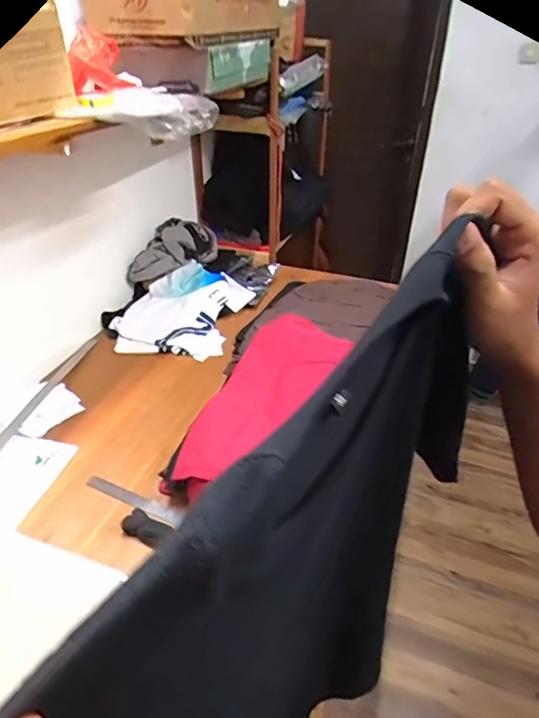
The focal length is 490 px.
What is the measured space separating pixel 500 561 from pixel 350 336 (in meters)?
1.055

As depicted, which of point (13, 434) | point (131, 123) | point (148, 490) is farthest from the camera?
point (13, 434)

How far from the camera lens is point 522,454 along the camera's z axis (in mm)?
405

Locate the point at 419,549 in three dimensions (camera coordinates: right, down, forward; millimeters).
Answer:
(564, 713, 1819)

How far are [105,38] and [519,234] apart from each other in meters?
1.067

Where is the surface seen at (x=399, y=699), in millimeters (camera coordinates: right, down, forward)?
(381, 993, 1416)

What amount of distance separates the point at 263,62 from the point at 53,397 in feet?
3.621

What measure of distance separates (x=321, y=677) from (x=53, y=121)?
95.7 centimetres

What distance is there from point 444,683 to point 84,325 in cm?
151.9

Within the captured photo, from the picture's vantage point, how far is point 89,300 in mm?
1481

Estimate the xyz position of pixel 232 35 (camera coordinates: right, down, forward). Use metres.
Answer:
(-0.090, -0.795, 1.194)

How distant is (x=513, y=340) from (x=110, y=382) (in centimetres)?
111.2

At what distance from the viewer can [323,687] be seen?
0.644m

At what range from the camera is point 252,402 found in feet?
3.579

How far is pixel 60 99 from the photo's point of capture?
2.793 feet

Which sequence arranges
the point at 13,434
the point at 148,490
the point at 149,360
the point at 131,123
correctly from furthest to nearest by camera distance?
the point at 149,360, the point at 13,434, the point at 148,490, the point at 131,123

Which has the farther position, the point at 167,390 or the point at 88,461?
the point at 167,390

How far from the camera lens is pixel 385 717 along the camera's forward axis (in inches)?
54.41

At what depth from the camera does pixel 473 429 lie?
2287 millimetres

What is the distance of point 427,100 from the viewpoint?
2214 mm

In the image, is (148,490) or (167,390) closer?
(148,490)

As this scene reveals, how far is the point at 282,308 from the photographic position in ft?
5.010

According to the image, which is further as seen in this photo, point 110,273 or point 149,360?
point 110,273
